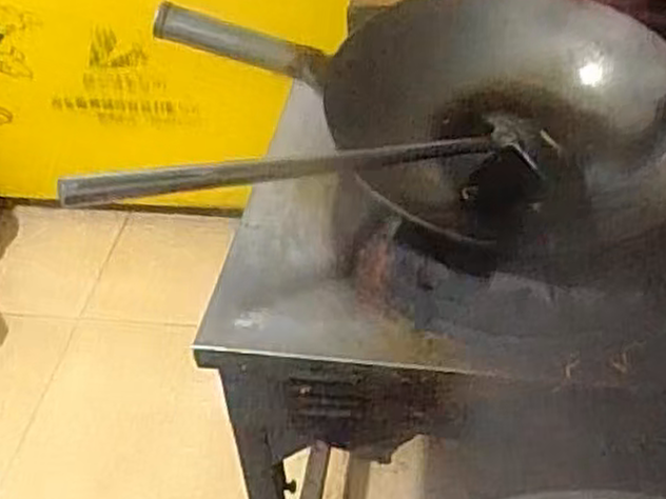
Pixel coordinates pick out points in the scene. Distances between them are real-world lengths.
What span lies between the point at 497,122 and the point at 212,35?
29.2cm

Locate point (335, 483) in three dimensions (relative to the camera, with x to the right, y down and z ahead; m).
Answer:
(0.007, 0.398, 1.398)

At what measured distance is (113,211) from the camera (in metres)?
1.90

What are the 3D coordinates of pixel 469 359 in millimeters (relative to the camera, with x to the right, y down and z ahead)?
(121, 98, 712)

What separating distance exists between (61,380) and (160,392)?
0.691 ft

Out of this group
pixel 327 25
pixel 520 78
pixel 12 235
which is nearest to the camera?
pixel 520 78

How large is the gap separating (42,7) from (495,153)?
3.599 feet

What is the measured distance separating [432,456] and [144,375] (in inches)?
27.04

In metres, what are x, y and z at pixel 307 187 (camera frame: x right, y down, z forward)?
(-0.027, -0.067, 0.883)

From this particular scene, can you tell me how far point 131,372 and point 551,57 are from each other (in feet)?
4.04

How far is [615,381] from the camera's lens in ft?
2.25

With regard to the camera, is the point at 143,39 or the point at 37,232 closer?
the point at 143,39

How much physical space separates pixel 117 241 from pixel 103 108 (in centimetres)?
31.8

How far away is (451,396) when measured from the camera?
0.73 m

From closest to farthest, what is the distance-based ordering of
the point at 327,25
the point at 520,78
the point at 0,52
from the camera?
the point at 520,78, the point at 327,25, the point at 0,52

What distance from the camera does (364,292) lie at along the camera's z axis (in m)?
0.77

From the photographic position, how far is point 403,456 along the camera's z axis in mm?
1412

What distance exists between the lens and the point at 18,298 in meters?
1.81

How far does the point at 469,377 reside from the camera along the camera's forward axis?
28.02 inches

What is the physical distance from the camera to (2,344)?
1751mm

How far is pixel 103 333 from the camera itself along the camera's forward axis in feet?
5.90

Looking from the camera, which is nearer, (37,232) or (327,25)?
(327,25)

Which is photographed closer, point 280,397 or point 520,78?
point 280,397
